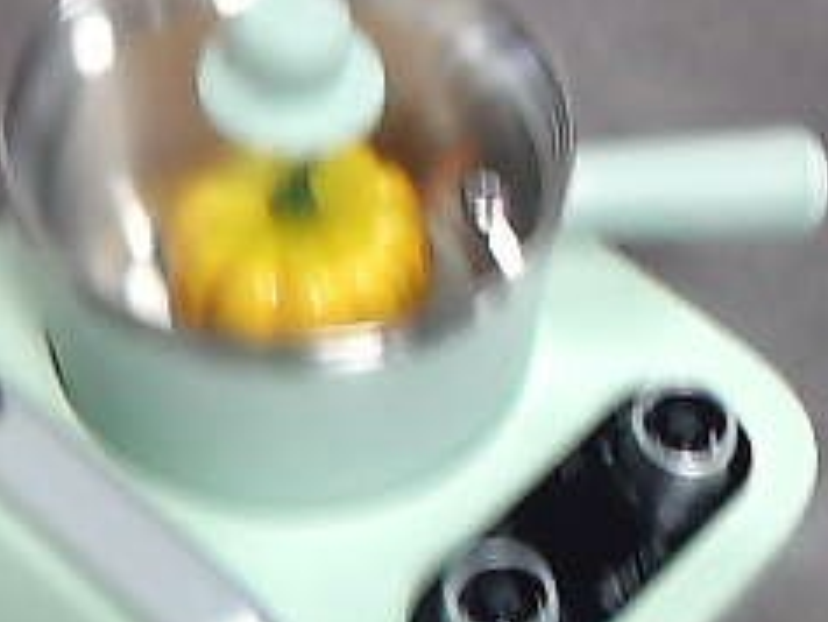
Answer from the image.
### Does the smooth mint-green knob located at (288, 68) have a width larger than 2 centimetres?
Yes.

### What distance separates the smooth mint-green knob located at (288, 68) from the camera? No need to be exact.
About 40 centimetres from the camera.

